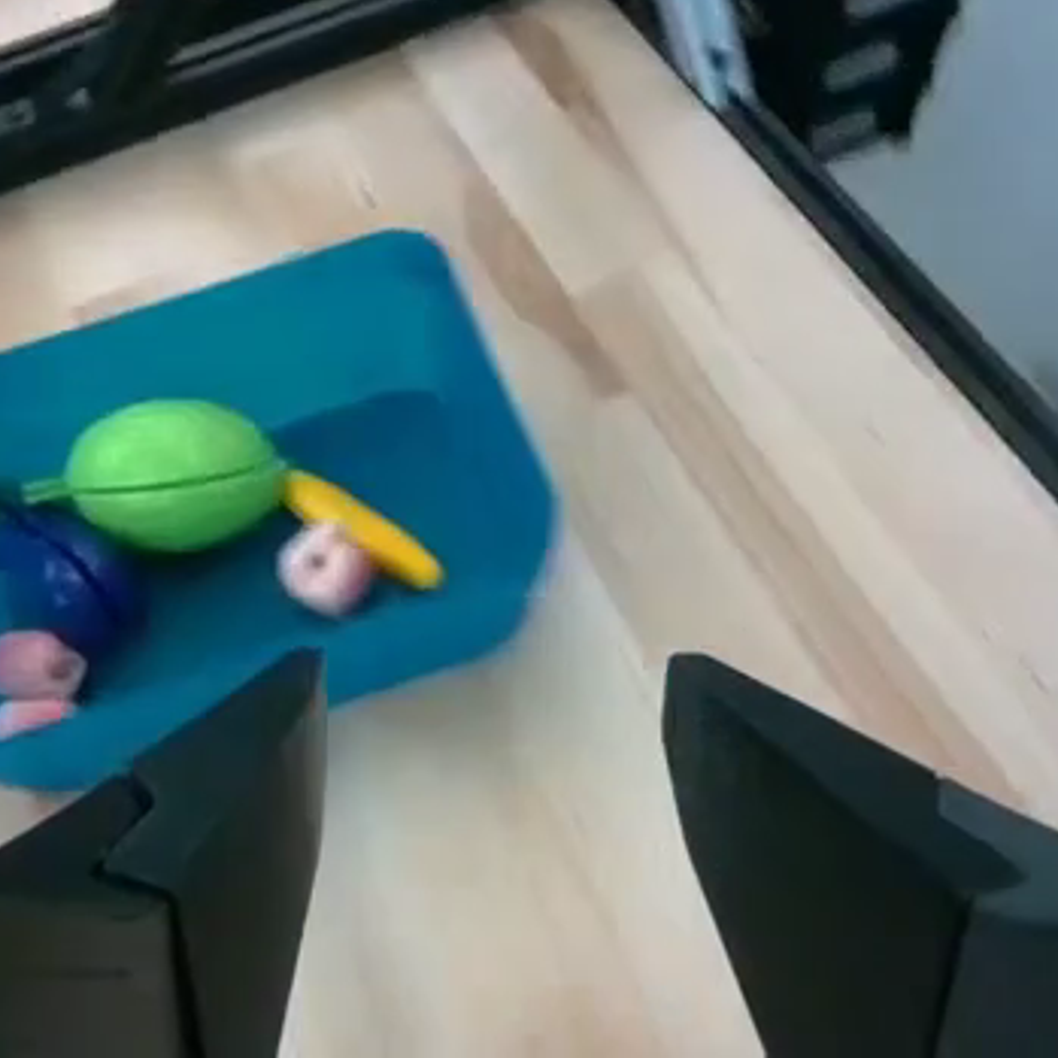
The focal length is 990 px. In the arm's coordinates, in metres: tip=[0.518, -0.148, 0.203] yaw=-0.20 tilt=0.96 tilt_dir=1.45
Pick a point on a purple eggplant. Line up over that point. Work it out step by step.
Purple eggplant: pixel (62, 583)
Where the gripper would land: (532, 989)
Error right in the image ~ -0.140 m
Error up in the image ~ 0.116 m
Image right, in the arm's axes = (cos(yaw), sin(yaw)) = (cos(-0.20), sin(-0.20)) = (0.980, -0.199)
Image up, in the arm's axes = (-sin(yaw), cos(yaw)) = (0.199, 0.980)
Move = error right * image right + error up * image up = -0.140 * (0.980, -0.199) + 0.116 * (0.199, 0.980) = (-0.114, 0.142) m
New position = tip + move = (0.518, -0.148) + (-0.114, 0.142) = (0.404, -0.006) m
Length of the move = sqrt((-0.114)**2 + 0.142**2) = 0.182 m
Lined up before moving (within 0.02 m)? 0.182 >= 0.02, so no
